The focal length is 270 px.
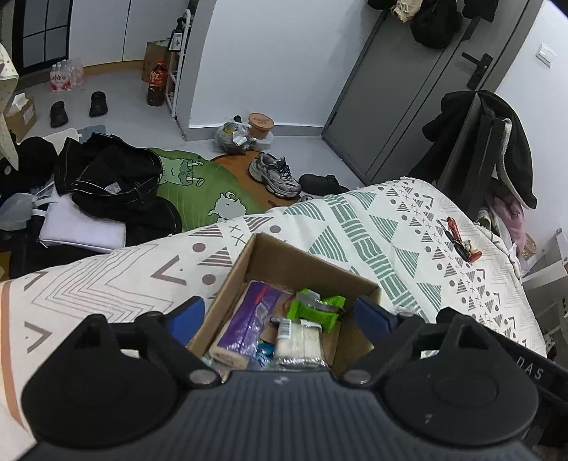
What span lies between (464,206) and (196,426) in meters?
0.898

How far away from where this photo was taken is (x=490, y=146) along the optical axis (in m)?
0.569

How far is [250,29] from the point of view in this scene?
0.920 metres

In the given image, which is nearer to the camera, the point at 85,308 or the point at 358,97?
the point at 85,308

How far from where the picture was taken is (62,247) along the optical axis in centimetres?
57.8

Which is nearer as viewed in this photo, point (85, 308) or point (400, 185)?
point (85, 308)

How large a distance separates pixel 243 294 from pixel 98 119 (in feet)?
4.912

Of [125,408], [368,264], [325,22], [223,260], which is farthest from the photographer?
[325,22]

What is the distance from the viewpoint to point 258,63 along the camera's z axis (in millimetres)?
1093

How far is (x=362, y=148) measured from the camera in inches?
59.46

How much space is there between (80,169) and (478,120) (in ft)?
4.314

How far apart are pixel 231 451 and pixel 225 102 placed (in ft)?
4.577

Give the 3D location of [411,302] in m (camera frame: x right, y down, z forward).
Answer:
(0.230, 0.117, 0.415)

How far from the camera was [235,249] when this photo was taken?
14.67 inches

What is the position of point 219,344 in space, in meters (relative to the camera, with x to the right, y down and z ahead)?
(-0.061, 0.110, 0.247)

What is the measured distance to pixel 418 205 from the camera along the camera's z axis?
61.3 centimetres

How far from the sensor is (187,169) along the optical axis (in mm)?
1117

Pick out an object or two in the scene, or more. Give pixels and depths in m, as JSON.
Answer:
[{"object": "green wrapper", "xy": [314, 307], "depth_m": 0.296}, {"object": "purple packet", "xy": [249, 319], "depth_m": 0.275}, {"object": "small cardboard box", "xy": [305, 262], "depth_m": 0.294}, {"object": "green rug", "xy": [199, 192], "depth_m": 1.045}]
